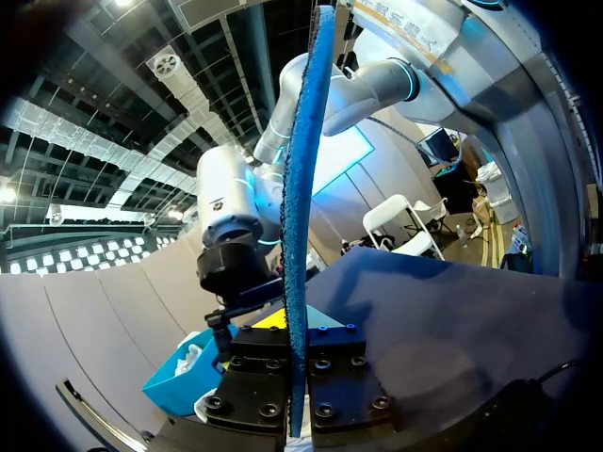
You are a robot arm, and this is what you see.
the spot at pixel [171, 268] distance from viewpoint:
2.25 m.
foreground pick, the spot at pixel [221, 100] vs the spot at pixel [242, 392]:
The spot at pixel [242, 392].
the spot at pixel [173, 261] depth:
2.31 m.
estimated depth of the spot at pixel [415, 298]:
0.35 m.
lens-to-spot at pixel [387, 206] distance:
1.50 m.
